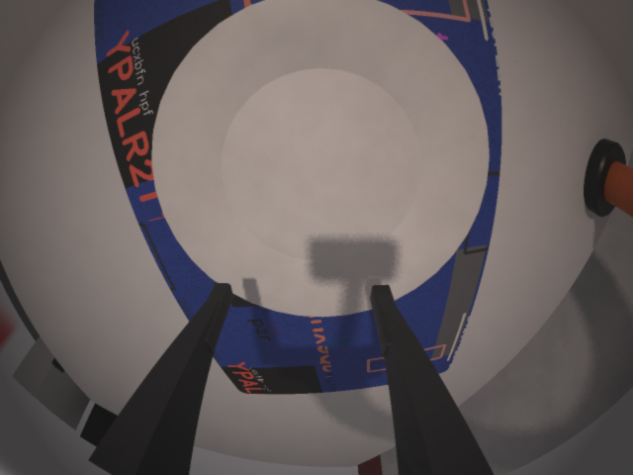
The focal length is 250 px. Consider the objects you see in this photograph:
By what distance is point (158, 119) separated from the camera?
0.13 meters

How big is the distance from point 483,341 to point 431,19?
0.35m

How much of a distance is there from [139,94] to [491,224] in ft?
0.97

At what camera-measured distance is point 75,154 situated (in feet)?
0.48

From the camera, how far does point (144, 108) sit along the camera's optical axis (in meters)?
0.14

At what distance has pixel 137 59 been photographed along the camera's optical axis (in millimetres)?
116

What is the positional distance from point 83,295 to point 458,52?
18.56 inches

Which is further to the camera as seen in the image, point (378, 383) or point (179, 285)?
point (378, 383)

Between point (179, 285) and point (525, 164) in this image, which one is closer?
point (525, 164)

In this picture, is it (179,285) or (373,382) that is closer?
(179,285)

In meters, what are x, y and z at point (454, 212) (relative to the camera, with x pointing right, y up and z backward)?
(0.100, 0.018, -0.162)

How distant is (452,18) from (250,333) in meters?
0.32

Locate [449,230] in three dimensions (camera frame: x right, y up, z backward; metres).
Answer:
(0.099, 0.005, -0.168)

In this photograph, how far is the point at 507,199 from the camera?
16.8 centimetres

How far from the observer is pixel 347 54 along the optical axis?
0.12 m

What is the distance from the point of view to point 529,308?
235 millimetres

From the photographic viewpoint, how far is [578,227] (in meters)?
0.18
